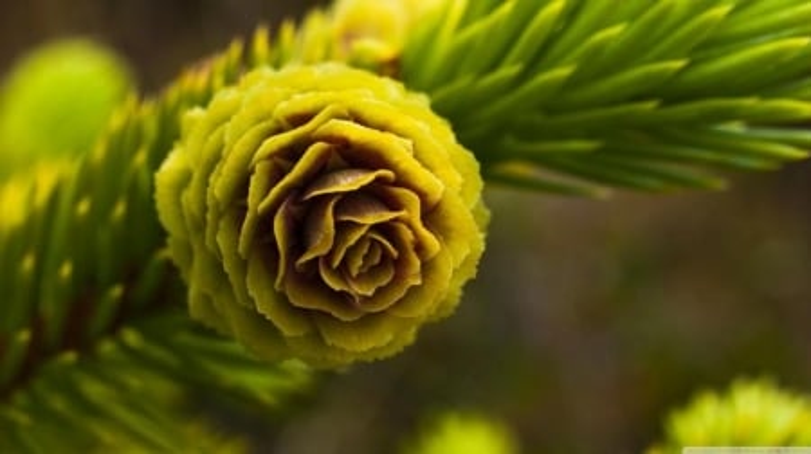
depth of the green pine cone at <319, 215>: 5.0 inches.
the surface at <255, 296> depth estimate: 5.0 inches.
the surface at <87, 366> farther than the surface at <379, 296> by: 1.2 inches.
the green pine cone at <319, 215> to the surface at <87, 366> dist: 1.5 inches.
the surface at <314, 139> z distance from camera: 5.1 inches.
the surface at <379, 296> → the surface at <314, 139> length: 0.4 inches.
